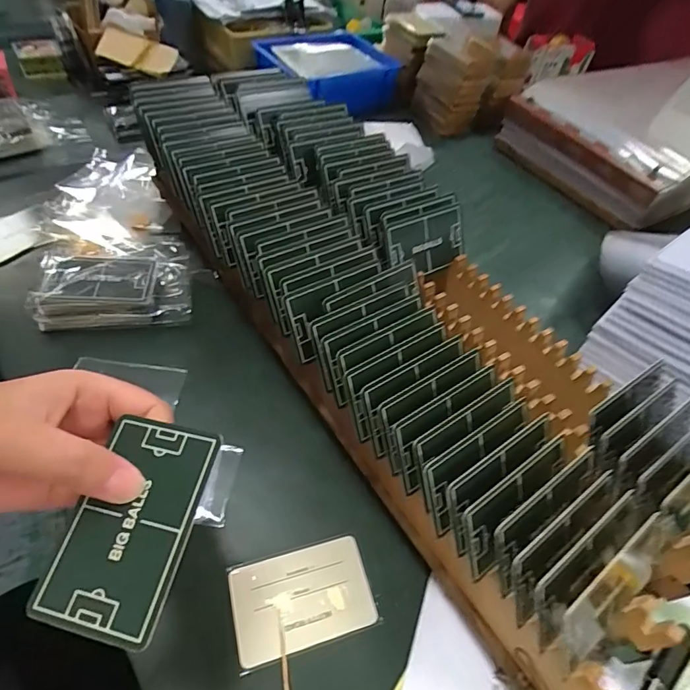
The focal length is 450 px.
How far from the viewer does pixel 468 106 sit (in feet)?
2.198

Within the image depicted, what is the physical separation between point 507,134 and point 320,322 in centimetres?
55.3

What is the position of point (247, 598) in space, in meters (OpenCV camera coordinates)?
(-0.061, 0.159, 0.278)

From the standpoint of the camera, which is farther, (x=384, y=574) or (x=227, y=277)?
(x=227, y=277)

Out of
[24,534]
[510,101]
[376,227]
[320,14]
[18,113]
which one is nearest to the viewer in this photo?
[376,227]

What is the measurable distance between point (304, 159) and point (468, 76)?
360 millimetres

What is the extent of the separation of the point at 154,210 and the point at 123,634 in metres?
0.427

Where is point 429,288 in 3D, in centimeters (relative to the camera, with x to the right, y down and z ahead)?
(6.9, -4.6, 36.3)

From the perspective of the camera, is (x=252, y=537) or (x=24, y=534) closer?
(x=252, y=537)

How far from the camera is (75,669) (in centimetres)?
36.5

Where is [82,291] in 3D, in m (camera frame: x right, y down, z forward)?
(-0.224, -0.046, 0.380)

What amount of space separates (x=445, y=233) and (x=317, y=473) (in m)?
0.226

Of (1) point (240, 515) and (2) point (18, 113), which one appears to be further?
(2) point (18, 113)

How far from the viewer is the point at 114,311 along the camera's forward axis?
0.385 metres

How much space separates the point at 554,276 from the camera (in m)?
0.511

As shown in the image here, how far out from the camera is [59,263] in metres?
0.393

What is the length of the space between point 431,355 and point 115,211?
39.0 cm

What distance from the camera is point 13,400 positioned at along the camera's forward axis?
200 mm

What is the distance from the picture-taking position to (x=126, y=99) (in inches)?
25.05

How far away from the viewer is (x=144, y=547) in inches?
7.21

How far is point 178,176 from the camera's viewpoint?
383mm

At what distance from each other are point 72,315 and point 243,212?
17.6cm

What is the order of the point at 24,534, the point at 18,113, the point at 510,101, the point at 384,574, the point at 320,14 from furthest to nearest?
the point at 24,534 → the point at 320,14 → the point at 510,101 → the point at 18,113 → the point at 384,574
